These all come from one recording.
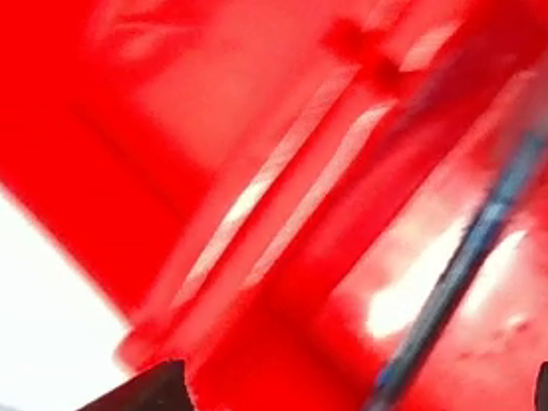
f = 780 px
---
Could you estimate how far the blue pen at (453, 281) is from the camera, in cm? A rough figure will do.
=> ~22 centimetres
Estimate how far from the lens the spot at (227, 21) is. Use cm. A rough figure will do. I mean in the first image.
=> ~25 centimetres
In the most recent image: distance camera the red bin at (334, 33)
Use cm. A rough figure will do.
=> ~15 centimetres
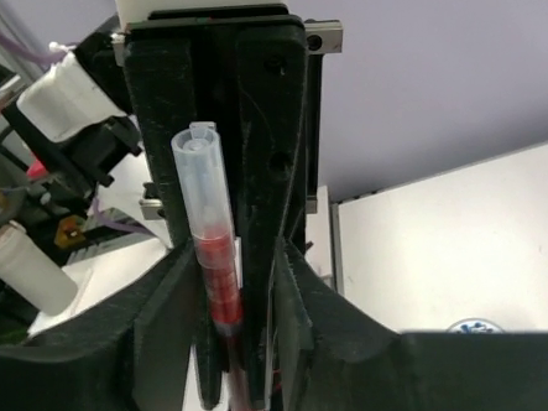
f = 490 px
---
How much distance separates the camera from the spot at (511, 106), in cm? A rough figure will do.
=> ~71 centimetres
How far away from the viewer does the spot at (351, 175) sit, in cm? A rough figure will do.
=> ~81 centimetres
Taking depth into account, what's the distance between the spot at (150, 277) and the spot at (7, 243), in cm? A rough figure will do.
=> ~83 centimetres
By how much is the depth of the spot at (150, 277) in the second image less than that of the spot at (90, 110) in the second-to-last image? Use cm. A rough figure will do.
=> 18 centimetres
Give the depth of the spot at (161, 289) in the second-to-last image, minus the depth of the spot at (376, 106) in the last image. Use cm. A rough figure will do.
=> -54 centimetres
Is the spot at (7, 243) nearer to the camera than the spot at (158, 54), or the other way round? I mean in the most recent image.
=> The spot at (158, 54)
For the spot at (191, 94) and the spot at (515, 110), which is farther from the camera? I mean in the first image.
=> The spot at (191, 94)
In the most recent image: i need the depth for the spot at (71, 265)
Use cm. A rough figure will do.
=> ~101 centimetres
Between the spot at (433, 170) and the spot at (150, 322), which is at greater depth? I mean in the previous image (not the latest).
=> The spot at (433, 170)
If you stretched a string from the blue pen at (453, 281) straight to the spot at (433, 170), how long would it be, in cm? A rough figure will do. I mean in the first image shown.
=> ~3 centimetres
